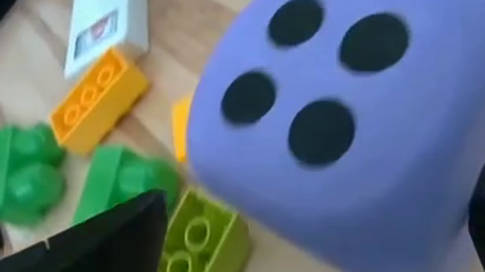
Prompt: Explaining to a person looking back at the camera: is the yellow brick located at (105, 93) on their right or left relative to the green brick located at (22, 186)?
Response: left

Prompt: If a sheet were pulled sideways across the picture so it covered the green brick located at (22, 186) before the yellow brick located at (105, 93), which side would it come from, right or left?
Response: left

